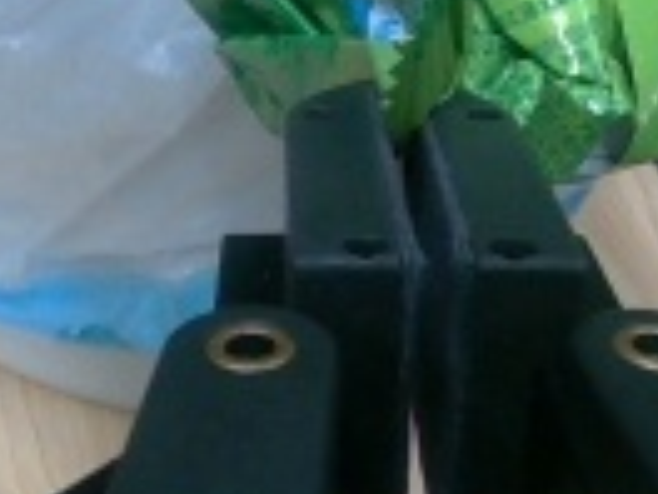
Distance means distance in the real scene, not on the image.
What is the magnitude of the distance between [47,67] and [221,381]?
0.588ft

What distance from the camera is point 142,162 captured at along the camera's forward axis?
259 millimetres

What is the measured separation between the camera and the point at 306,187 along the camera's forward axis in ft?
0.291

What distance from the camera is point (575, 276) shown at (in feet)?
0.258

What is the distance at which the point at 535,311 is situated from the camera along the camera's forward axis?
7.9cm

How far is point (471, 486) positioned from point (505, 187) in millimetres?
24

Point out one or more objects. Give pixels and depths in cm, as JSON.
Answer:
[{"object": "whitish plastic liner", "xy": [52, 32], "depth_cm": 22.7}]

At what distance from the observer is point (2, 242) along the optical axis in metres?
0.304

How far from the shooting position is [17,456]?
386mm

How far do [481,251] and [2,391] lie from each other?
0.346m

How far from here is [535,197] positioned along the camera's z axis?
3.43 inches

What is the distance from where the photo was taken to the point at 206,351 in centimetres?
7.3

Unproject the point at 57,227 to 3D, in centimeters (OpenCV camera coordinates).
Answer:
(-7.3, -0.6, 28.9)

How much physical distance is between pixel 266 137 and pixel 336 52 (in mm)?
130

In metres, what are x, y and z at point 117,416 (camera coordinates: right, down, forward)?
(-0.079, 0.062, 0.406)
